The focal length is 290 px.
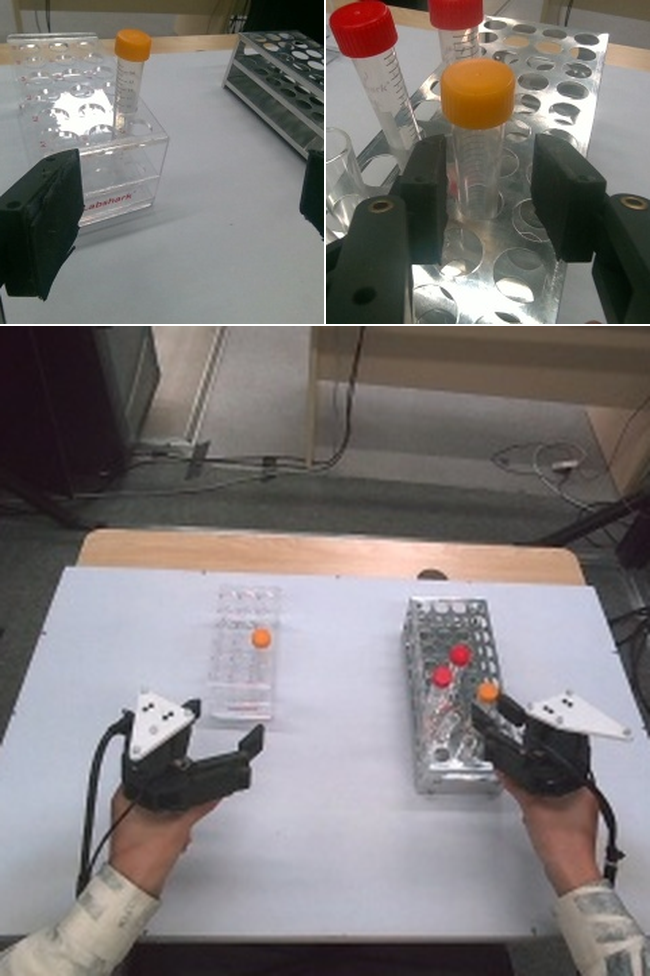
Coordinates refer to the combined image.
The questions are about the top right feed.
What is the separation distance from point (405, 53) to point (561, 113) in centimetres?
25.0

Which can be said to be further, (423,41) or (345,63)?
(423,41)

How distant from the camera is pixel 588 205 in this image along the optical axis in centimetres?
7.6

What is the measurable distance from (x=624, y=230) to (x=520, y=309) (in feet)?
0.160

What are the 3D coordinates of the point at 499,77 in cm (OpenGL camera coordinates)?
(0.3, 2.0, -6.9)

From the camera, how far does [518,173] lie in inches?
5.20

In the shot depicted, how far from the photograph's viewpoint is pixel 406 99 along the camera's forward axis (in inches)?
4.84

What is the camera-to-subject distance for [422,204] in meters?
0.071

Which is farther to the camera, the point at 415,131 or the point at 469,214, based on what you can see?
the point at 415,131

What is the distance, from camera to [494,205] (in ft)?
0.365

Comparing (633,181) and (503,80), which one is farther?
(633,181)

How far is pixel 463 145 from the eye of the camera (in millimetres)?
79

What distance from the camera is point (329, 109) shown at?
268mm

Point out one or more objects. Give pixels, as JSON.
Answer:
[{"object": "empty glass tube", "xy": [328, 168]}]

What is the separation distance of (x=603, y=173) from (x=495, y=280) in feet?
0.530

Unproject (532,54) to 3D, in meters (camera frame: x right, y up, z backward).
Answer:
(0.031, 0.074, -0.203)

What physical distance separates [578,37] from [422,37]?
0.729 feet

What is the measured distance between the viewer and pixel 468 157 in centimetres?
8.2
